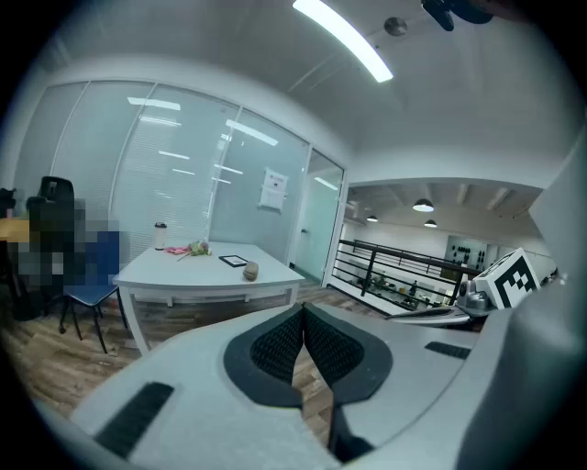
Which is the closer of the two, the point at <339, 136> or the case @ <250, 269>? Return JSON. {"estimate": "case @ <250, 269>"}
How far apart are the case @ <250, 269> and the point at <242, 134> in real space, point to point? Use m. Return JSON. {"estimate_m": 1.547}
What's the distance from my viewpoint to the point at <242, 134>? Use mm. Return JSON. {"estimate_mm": 1341}
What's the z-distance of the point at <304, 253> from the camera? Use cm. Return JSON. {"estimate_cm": 301.6}
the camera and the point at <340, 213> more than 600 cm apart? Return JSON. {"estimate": false}
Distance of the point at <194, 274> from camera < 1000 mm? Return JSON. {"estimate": true}
